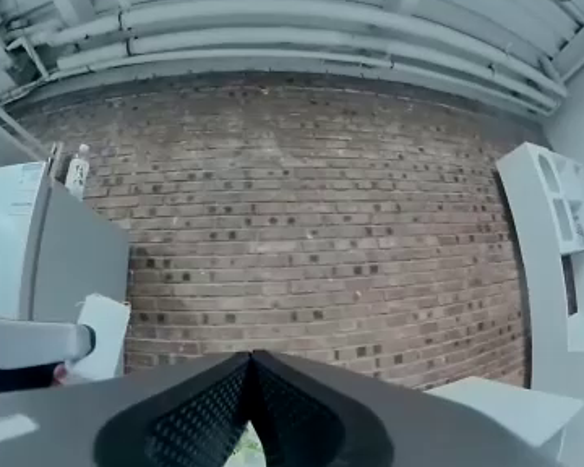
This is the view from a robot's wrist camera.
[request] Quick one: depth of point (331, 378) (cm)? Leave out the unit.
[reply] 8.6
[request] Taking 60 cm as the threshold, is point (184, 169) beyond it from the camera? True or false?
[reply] True
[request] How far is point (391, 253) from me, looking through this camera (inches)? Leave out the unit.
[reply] 44.1
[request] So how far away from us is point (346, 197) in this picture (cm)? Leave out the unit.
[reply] 116.0
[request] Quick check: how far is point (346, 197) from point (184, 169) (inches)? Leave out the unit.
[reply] 30.8
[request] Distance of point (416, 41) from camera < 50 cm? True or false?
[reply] False
